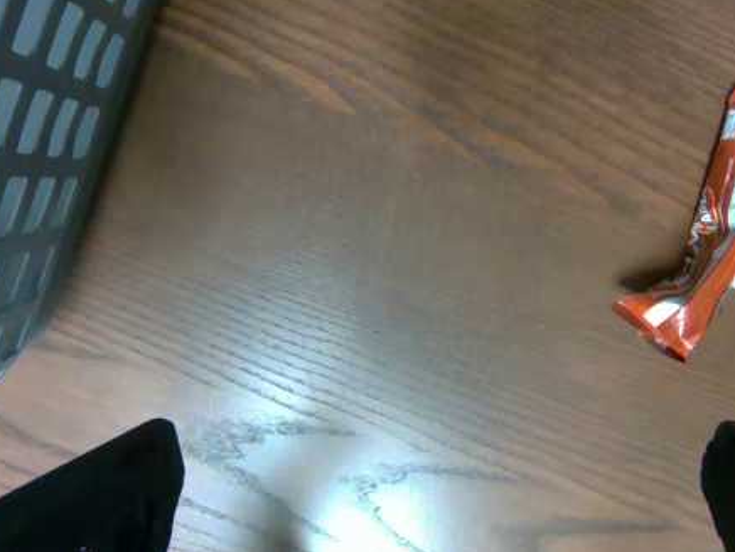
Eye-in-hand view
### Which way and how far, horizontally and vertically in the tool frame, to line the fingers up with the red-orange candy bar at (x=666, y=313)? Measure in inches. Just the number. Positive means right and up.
[5.1, -3.7]

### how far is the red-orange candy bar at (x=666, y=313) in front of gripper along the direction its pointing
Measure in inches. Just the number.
7.7

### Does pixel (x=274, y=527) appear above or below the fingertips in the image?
below

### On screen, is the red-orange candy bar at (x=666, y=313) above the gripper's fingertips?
yes

